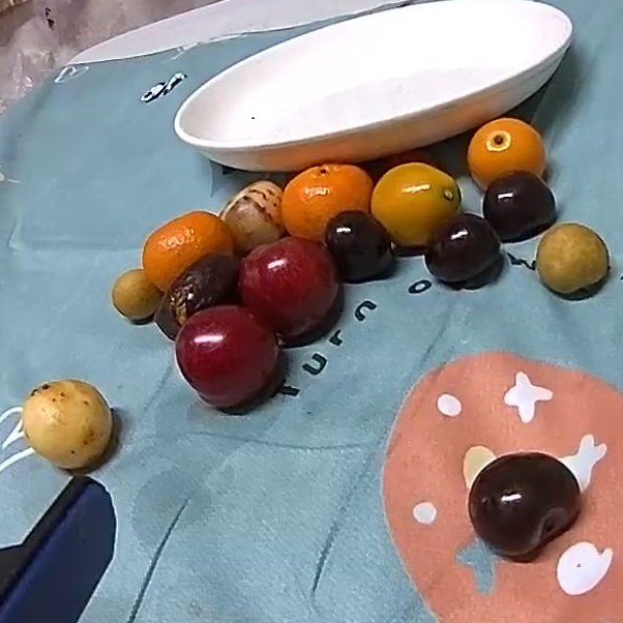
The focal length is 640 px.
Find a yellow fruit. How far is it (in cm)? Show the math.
Position in the image: (411, 200)
Edge pixels: (386, 229), (442, 171)
Size in pixels = √((442 − 386)² + (229 − 171)²) = 81 px
Real size ≈ 3.5 cm
Depth = focal length × real size / size in pixels = 640 × 3.5 / 81 = 27.7 cm
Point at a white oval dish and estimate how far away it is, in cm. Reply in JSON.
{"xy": [382, 83], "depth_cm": 43.2}
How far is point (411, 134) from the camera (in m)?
0.297
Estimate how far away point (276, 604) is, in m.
0.173
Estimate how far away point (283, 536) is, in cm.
19.0
